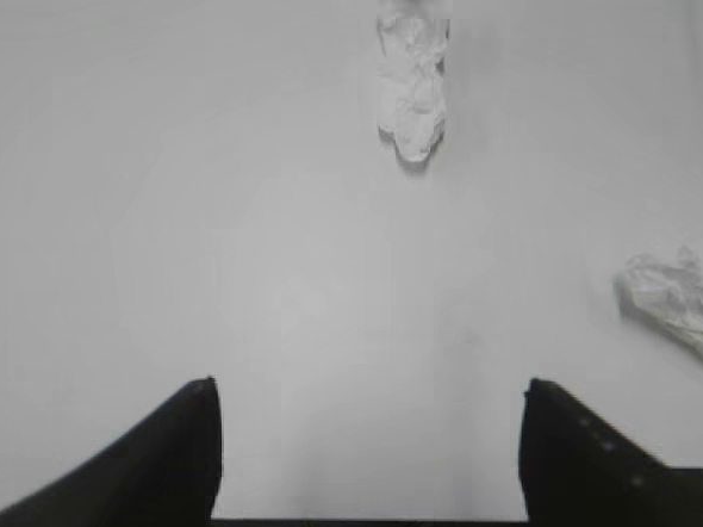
Homework: given the wrist camera view, must the robot's hand move up or down to point directly at the tissue near (414, 26)?

up

How far in front of the tool tip does the tissue near (414, 26) sit along the gripper's pointing direction, ignoring sideways offset? I need it in meters. Number only.

0.25

Could you tell me how far to the left or right the tissue near (414, 26) is from the fingers? I need it in meters. Number only. Positive means right.

0.03

